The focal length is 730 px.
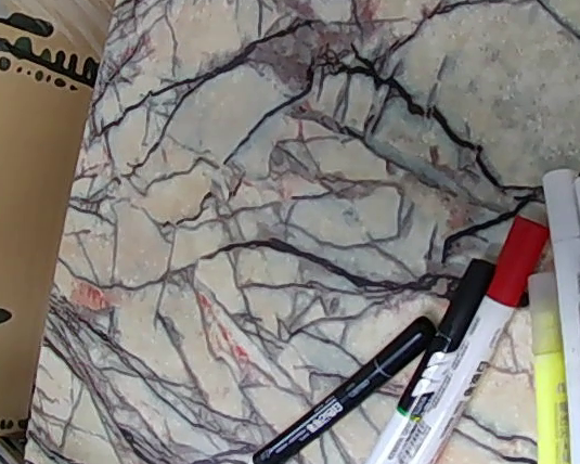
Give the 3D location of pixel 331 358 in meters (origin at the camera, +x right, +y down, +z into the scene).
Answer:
(0.022, 0.069, 0.397)

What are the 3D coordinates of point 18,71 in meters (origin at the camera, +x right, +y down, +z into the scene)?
(-0.271, -0.155, 0.683)

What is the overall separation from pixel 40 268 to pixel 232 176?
33.5 centimetres

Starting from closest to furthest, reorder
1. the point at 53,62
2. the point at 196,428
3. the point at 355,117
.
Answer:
the point at 355,117
the point at 196,428
the point at 53,62

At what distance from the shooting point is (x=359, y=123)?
40.9 centimetres

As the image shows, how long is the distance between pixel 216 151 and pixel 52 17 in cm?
31.8

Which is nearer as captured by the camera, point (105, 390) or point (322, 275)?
point (322, 275)

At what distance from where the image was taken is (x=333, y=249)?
40.9cm

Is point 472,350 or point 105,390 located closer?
point 472,350

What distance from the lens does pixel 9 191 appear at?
27.35 inches

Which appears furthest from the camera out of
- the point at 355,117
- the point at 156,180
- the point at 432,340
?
the point at 156,180

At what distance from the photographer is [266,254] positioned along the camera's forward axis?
449 millimetres

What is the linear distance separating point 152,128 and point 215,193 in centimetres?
11.0

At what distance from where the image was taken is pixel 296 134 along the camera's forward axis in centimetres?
44.5

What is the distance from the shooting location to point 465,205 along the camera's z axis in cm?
34.9

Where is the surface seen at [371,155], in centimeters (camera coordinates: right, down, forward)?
(4.4, -4.1, 39.9)

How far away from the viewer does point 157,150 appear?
1.831ft

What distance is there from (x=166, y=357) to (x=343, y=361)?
164mm

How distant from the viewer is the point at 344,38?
0.428 m

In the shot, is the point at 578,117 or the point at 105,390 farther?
the point at 105,390

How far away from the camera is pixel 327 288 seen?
408 millimetres

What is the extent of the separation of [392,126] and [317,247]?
8.2 centimetres

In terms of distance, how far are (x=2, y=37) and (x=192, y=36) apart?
24.2 centimetres
